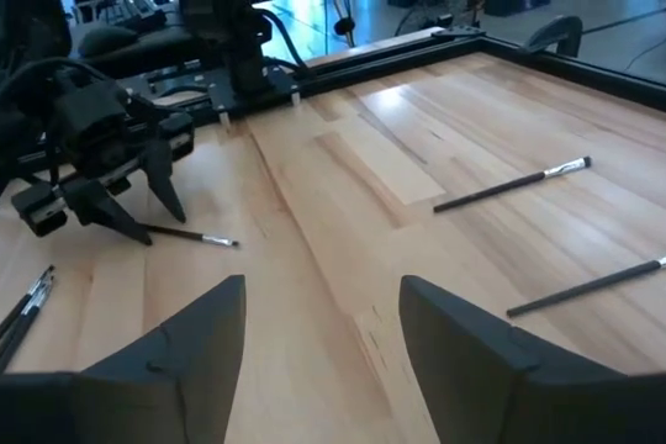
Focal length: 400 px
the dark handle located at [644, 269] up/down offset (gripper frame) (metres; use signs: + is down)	0.060
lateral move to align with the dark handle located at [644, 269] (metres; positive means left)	-0.217
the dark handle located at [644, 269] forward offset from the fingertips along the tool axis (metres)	0.132
